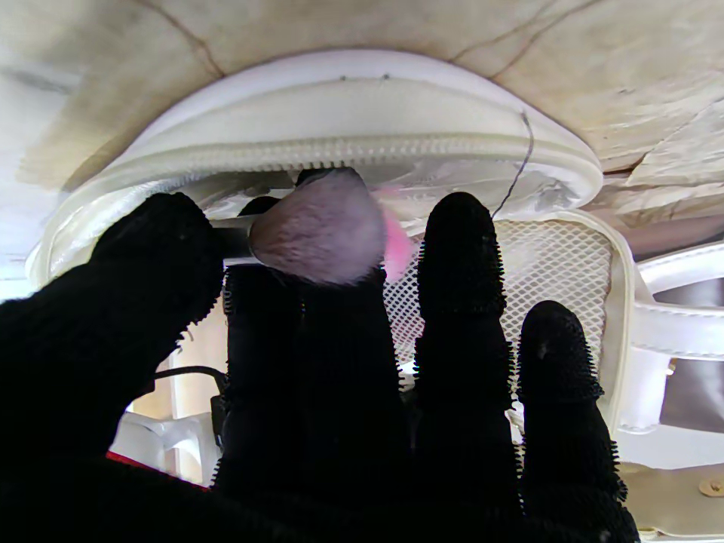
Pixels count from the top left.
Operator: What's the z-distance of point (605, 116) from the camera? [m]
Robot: 0.092 m.
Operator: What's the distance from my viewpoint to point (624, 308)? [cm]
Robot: 15.6 cm.
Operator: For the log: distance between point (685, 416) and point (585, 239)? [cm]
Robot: 39.0 cm.
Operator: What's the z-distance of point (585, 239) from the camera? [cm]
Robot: 16.5 cm.
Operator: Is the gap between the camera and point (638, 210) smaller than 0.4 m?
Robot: Yep.
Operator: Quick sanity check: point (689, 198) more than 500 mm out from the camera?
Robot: Nope.
